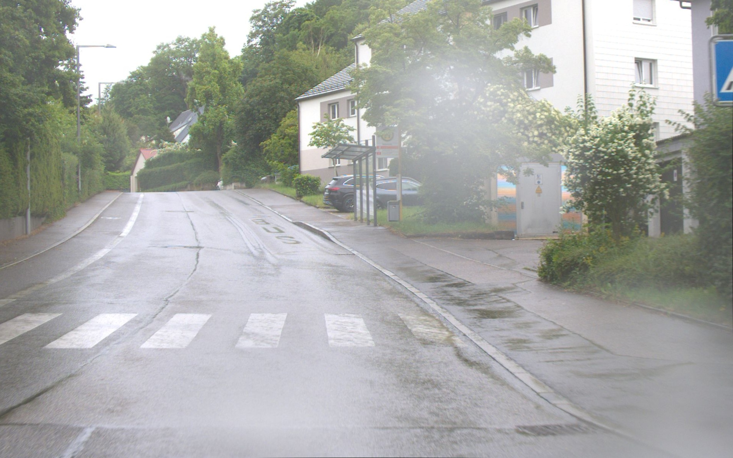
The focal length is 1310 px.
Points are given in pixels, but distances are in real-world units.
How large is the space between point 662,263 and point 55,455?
11100 millimetres

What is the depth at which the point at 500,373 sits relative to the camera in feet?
38.7

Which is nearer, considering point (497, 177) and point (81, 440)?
point (81, 440)

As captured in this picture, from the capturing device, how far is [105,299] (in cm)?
1895

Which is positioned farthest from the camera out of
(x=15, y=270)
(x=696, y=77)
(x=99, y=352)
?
(x=696, y=77)

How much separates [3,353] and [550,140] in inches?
1375

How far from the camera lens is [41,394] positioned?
1049 cm

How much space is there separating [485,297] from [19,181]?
2013 cm

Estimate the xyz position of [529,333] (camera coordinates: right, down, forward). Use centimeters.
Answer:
(186, 121, 1471)

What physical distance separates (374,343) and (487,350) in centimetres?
140

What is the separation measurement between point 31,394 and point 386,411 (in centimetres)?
291

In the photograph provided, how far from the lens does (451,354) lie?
43.2ft

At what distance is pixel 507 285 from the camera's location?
21453mm

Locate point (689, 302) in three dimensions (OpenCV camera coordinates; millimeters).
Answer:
(3931, 935, 15795)

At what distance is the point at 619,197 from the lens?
19314 mm

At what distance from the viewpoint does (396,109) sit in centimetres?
4067

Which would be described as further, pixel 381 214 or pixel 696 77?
pixel 696 77

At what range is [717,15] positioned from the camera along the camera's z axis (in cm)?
4932

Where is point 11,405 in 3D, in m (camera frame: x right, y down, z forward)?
(-2.65, 1.35, 9.82)

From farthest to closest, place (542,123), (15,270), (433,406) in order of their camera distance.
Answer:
1. (542,123)
2. (15,270)
3. (433,406)

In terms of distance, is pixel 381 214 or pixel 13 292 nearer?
pixel 13 292

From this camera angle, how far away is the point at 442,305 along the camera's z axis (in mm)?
18371

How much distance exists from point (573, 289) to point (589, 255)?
0.58 m
